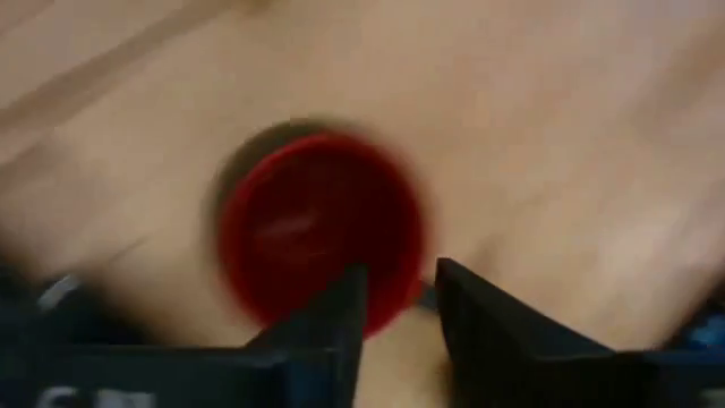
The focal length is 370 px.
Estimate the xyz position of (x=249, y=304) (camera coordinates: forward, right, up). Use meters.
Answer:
(0.235, -0.074, -0.062)

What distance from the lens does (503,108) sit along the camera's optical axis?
0.931 feet

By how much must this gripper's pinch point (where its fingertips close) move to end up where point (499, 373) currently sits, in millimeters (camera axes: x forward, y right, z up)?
(-43, 14, -11)

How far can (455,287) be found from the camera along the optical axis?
0.086 metres

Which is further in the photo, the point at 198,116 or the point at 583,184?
the point at 583,184

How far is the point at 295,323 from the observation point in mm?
67

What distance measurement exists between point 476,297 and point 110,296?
0.744ft

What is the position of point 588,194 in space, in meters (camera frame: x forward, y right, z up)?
(0.323, 0.197, 0.012)

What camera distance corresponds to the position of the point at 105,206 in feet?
0.687

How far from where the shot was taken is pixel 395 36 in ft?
0.819

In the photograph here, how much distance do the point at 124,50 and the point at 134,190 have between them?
78 millimetres

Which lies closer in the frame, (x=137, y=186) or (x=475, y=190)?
(x=137, y=186)

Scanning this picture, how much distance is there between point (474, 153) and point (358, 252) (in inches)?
4.58

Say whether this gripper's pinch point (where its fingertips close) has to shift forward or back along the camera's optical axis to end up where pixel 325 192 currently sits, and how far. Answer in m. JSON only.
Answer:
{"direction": "forward", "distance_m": 0.137}

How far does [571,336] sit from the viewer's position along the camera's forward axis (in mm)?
62

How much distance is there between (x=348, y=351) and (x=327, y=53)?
211mm

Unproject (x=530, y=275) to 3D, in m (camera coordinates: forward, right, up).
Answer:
(0.315, 0.142, -0.058)

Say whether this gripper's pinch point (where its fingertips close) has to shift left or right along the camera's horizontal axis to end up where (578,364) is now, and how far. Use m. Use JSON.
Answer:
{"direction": "right", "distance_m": 0.017}

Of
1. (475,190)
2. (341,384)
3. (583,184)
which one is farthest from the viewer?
(583,184)

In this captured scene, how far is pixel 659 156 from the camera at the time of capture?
0.343m

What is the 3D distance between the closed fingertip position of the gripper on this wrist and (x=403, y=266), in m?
0.160

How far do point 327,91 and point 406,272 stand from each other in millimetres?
137

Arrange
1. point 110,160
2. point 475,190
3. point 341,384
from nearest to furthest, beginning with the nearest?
point 341,384 < point 110,160 < point 475,190

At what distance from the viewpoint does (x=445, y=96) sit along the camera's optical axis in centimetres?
26.7

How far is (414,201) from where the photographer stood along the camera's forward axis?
0.260 meters

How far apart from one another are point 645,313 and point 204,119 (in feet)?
1.437

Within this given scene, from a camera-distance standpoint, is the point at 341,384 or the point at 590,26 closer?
the point at 341,384
